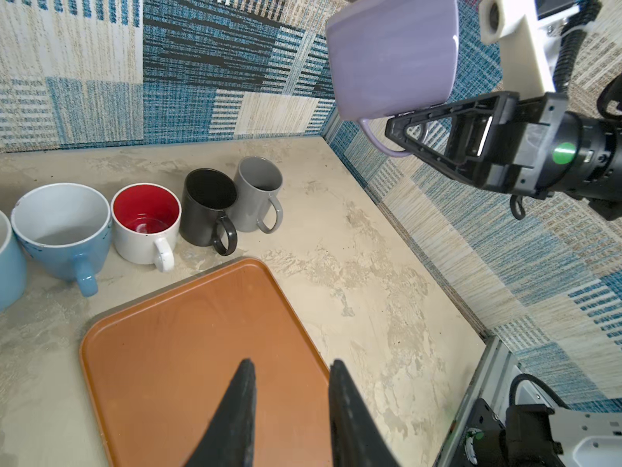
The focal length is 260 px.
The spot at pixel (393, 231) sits 74.4 cm from the camera.
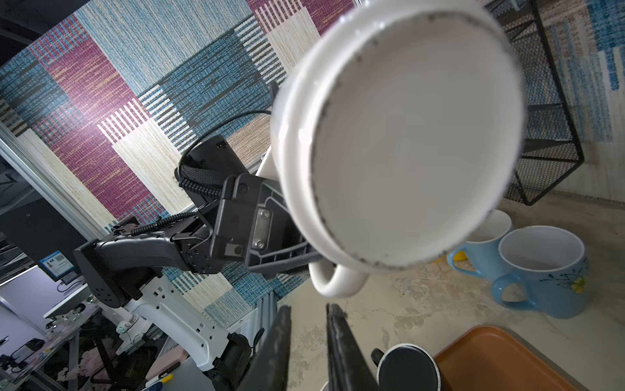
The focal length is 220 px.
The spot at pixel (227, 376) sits 42.0 cm from the camera.
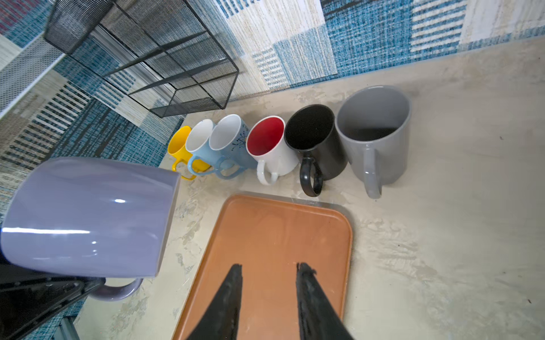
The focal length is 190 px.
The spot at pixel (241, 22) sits 43.7 cm from the camera.
